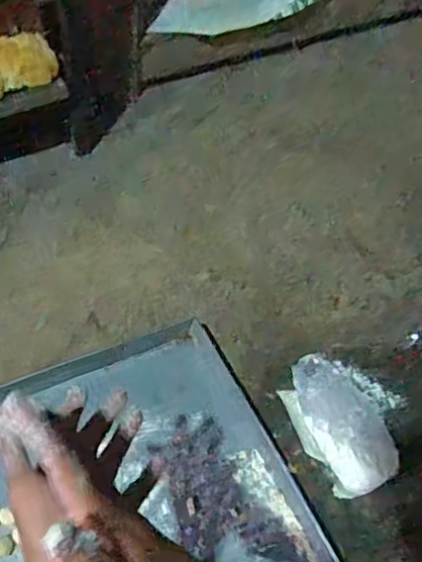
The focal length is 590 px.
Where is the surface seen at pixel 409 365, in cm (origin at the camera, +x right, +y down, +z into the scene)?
(30.5, 13.6, 95.3)

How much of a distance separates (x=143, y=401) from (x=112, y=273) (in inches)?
8.84

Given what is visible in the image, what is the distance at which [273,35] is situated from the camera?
133.7cm

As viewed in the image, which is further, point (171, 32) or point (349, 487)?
point (171, 32)

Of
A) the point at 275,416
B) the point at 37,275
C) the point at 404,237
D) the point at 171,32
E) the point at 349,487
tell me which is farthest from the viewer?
the point at 171,32

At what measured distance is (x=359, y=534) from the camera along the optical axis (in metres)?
0.778

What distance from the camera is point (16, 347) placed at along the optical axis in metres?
0.885

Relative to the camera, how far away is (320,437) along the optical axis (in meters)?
0.785

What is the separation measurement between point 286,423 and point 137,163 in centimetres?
56.5

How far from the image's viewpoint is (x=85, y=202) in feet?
3.515

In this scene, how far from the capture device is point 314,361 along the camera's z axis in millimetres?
780

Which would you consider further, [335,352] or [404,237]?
[404,237]

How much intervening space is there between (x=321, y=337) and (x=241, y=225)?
0.804ft

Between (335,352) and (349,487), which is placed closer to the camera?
(349,487)

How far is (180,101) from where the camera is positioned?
4.042ft

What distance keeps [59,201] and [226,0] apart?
1.782 ft

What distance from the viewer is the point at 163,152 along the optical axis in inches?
45.92

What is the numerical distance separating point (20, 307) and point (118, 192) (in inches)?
11.55

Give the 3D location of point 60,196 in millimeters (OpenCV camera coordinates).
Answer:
(-271, -149, 1077)

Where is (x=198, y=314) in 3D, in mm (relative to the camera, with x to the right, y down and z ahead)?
(-21, 56, 965)

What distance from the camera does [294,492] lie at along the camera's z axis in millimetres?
758

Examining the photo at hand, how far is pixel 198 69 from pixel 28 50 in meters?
0.382

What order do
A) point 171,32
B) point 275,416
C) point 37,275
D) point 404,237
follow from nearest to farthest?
point 275,416 < point 37,275 < point 404,237 < point 171,32
